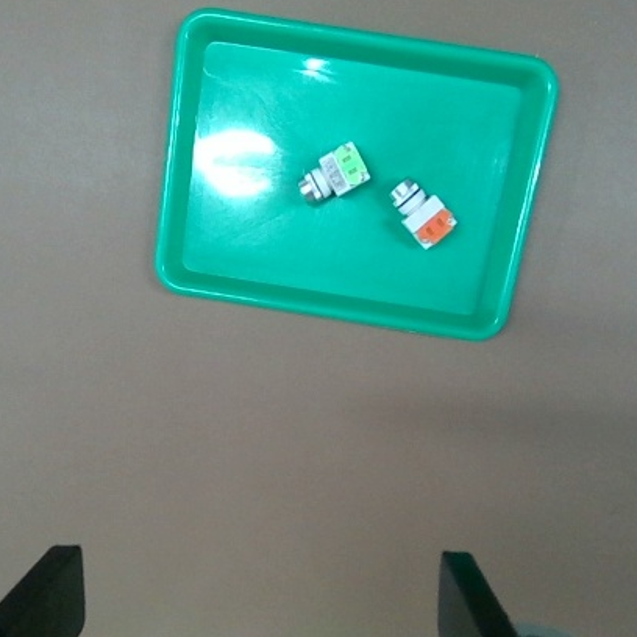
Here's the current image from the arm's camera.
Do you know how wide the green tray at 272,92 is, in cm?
about 33.3 centimetres
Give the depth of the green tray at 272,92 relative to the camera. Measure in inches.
about 21.9 inches
